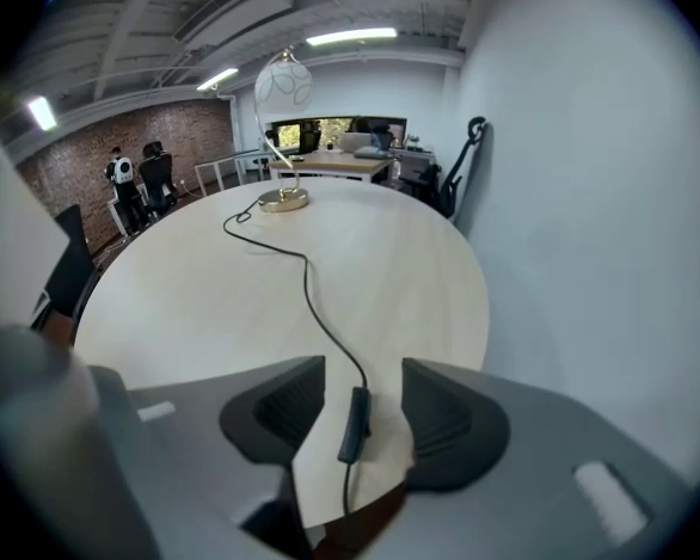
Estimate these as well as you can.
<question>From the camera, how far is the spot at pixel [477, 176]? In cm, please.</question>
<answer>Its depth is about 102.5cm.</answer>
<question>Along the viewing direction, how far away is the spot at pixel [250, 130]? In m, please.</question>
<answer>Estimated at 3.650m.</answer>
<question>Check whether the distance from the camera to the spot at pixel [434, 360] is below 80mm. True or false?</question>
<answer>False</answer>
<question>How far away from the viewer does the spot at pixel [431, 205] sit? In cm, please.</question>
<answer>126.0cm from the camera.</answer>
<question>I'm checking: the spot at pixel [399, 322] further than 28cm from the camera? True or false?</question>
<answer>False</answer>
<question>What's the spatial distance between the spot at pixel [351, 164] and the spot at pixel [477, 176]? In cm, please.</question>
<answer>roughly 92.0cm</answer>
